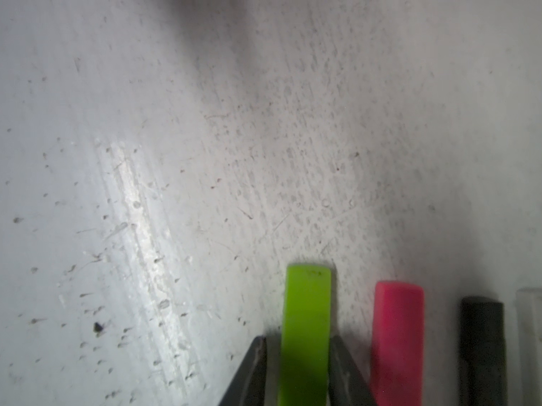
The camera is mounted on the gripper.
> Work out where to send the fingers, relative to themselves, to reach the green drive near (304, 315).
right: 0.2 centimeters, up: 1.3 centimeters, forward: 0.4 centimeters
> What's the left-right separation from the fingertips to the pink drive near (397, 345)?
right: 3.9 centimeters
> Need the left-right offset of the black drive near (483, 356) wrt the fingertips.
right: 7.6 centimeters
